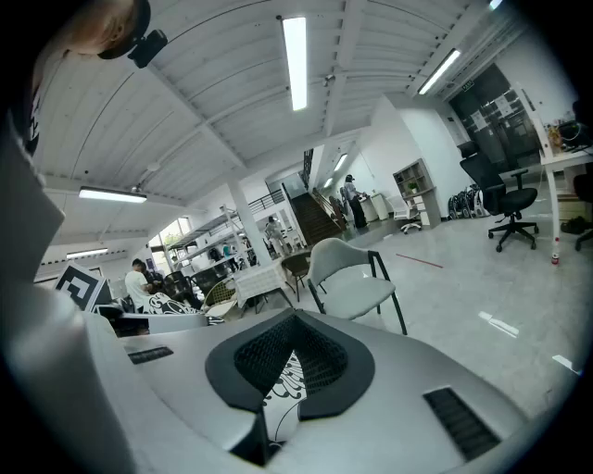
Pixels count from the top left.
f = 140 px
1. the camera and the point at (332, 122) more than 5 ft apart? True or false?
true
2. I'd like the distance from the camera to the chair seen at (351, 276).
about 6.7 ft
